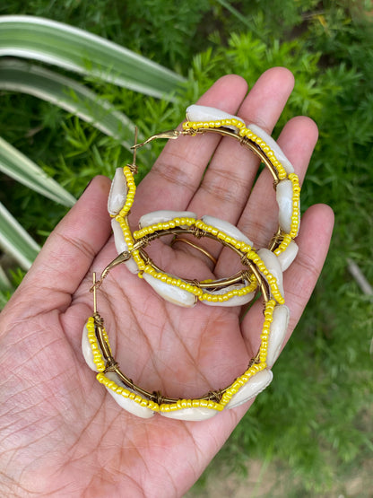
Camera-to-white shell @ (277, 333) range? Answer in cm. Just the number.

23.0

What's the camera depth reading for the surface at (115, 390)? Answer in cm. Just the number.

22.3

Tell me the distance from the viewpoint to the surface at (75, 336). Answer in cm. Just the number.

23.1

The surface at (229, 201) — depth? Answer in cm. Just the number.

26.2

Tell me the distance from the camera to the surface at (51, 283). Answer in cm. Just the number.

23.3

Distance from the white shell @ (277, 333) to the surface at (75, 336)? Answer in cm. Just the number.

6.9

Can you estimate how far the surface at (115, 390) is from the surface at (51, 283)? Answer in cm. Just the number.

4.3

